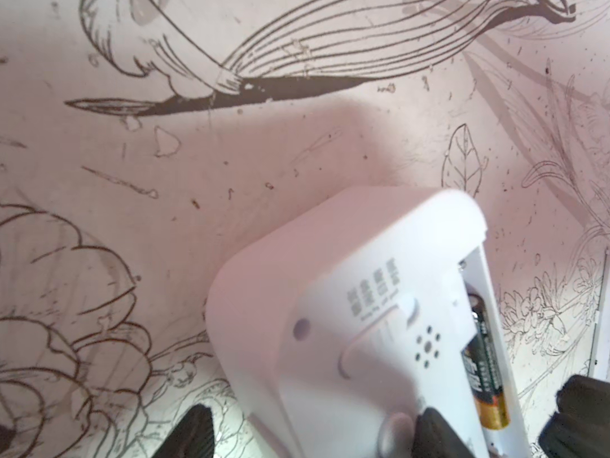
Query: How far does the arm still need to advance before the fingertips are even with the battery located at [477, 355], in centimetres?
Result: Roughly 2.5 cm ahead of the tips.
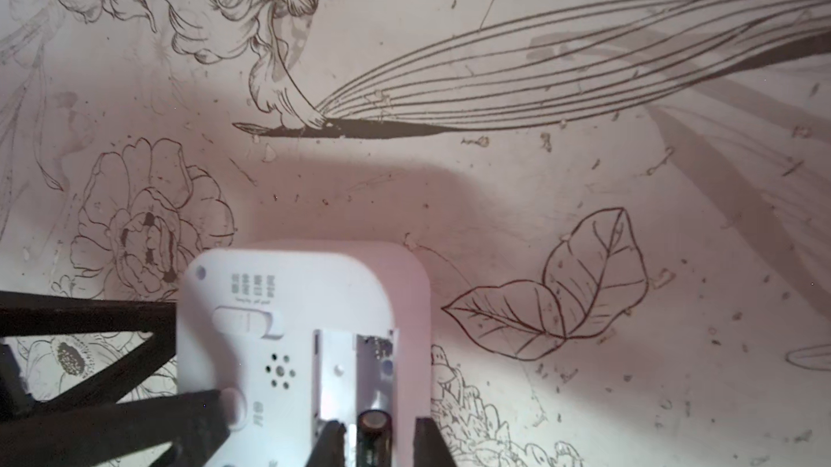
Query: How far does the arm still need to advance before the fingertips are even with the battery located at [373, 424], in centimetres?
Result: Roughly 0.8 cm ahead of the tips.
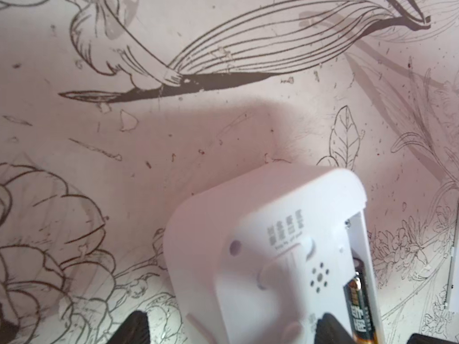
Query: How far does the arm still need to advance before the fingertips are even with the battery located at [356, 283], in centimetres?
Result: Roughly 2.8 cm ahead of the tips.
